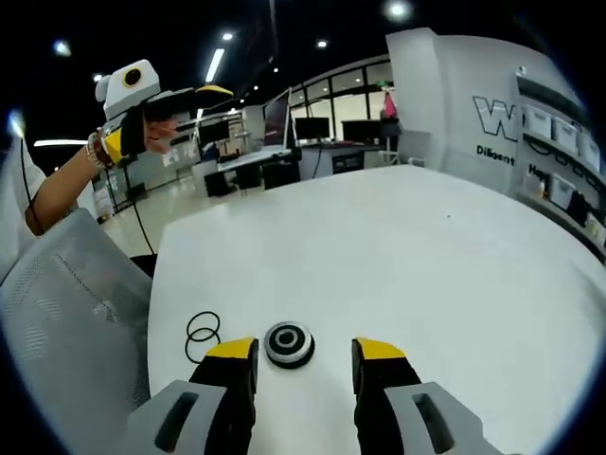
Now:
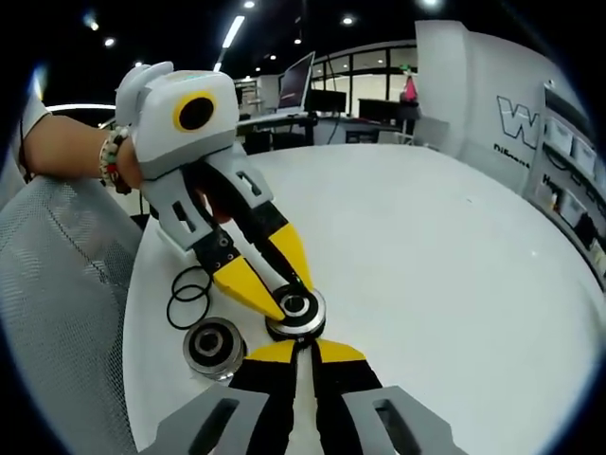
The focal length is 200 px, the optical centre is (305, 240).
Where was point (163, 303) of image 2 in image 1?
[181, 343]
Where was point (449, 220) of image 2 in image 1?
[430, 240]
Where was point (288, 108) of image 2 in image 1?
[272, 146]
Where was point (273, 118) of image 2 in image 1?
[259, 158]
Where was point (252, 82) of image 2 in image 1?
[237, 115]
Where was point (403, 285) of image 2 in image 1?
[384, 310]
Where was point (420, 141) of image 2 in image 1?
[405, 156]
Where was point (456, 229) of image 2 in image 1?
[437, 248]
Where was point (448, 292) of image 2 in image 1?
[427, 310]
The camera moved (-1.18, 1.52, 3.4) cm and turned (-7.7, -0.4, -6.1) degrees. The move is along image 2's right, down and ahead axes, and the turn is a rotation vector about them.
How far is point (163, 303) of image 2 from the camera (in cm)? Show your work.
Match in image 1: (181, 343)
Lens distortion: too large to triangulate
Depth by eye ≈ 14.1 cm
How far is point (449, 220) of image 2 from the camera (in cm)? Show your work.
Match in image 1: (430, 240)
Lens distortion: too large to triangulate
Depth by eye ≈ 25.3 cm
